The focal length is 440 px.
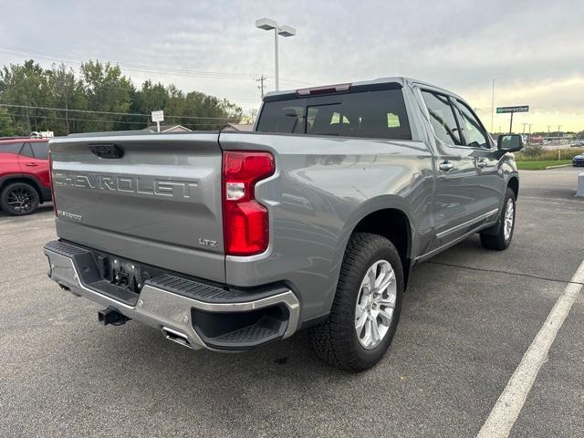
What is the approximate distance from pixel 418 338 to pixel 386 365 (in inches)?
19.0

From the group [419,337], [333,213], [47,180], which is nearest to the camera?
[333,213]

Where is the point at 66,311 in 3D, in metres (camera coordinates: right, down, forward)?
(-2.01, 0.83, 3.89)

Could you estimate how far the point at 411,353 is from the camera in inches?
119

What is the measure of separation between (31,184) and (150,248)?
29.0ft

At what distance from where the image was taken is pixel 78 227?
2.92 metres

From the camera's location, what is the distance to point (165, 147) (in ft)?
7.05

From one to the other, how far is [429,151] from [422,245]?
0.73 metres

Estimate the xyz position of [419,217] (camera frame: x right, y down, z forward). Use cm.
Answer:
(94, -1, 322)

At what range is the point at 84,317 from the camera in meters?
3.76

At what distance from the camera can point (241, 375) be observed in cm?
279

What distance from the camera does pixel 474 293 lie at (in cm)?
417

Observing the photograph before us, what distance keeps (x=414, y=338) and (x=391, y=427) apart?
3.52 feet

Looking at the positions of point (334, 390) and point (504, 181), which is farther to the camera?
point (504, 181)

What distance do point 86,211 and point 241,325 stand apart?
138cm

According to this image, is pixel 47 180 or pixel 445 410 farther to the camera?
pixel 47 180

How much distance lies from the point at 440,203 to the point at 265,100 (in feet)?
6.74

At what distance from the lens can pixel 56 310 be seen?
12.9 feet

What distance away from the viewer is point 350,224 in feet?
8.03

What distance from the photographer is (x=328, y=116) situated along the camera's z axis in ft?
12.6

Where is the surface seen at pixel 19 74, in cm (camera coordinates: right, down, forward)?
(-3631, -1928, 5812)

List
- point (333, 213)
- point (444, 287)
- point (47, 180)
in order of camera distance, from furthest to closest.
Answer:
1. point (47, 180)
2. point (444, 287)
3. point (333, 213)

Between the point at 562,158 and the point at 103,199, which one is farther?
the point at 562,158
